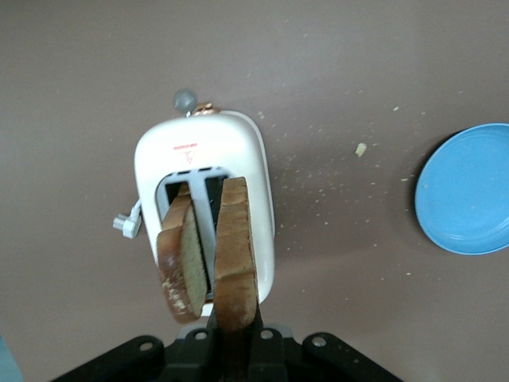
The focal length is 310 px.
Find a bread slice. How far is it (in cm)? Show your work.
Location: (183, 276)
Endpoints: (171, 204), (190, 321)
Size in pixels = sqrt((190 - 171)^2 + (321 - 204)^2) = 119 px
Real size: about 10.8 cm
Depth = focal length * real size / size in pixels = 310 * 10.8 / 119 = 28.1 cm
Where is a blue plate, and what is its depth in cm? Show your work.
Location: (462, 194)
Endpoints: (462, 132), (462, 253)
Size in pixels = 253 - 132 = 121 px
Real size: about 18.5 cm
Depth = focal length * real size / size in pixels = 310 * 18.5 / 121 = 47.4 cm
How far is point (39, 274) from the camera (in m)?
0.51
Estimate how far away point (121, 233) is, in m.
0.49
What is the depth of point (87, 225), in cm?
49.1
